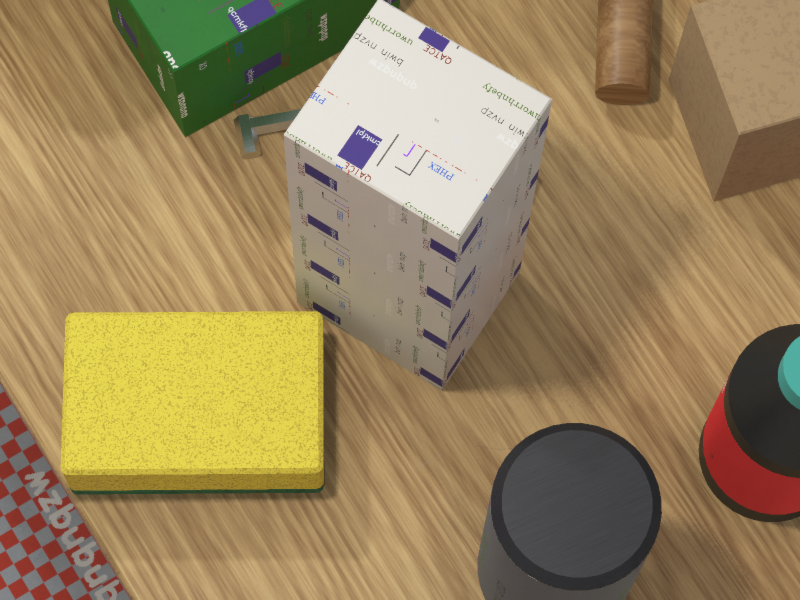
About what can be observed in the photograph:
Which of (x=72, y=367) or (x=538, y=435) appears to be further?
(x=72, y=367)

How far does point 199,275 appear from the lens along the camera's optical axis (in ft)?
3.61

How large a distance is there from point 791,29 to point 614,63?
91 millimetres

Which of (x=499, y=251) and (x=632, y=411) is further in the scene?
(x=632, y=411)

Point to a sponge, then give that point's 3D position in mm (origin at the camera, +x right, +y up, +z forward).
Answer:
(193, 402), at (-87, -43, 1044)

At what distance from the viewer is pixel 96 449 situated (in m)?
1.04

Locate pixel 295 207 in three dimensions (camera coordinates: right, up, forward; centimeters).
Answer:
(-4.1, 3.7, 97.7)

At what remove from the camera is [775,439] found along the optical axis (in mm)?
977

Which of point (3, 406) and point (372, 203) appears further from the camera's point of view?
point (3, 406)

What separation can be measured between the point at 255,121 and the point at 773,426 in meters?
0.29

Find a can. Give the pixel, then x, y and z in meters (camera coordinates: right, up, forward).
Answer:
[569, 517], at (0.065, -0.083, 0.944)

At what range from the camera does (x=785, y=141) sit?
106.5 centimetres

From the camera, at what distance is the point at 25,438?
181.6 centimetres

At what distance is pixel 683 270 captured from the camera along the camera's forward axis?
3.627ft

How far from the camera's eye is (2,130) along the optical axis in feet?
3.68

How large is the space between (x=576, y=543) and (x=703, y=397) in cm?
16.8

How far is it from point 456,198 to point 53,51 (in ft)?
1.00

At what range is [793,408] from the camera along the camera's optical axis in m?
0.97

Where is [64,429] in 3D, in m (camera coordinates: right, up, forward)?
(-0.141, -0.055, 1.041)
